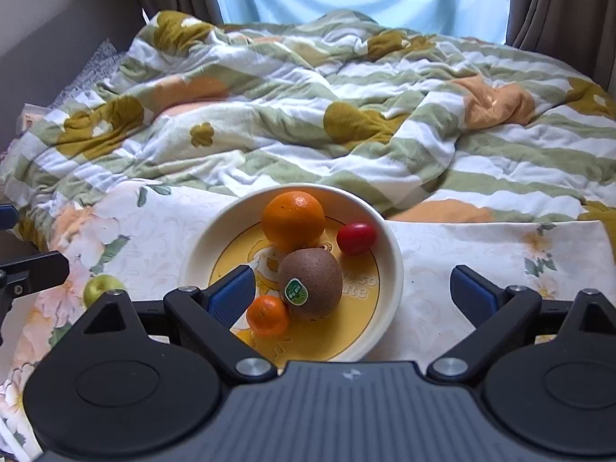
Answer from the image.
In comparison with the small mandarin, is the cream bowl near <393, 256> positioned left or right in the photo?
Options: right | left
right

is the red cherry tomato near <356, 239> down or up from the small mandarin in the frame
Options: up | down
up

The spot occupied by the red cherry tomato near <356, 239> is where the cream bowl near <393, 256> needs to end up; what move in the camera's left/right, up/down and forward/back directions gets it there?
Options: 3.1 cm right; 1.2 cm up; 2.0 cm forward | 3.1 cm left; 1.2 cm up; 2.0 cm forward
3.1 cm left; 1.2 cm up; 2.0 cm forward

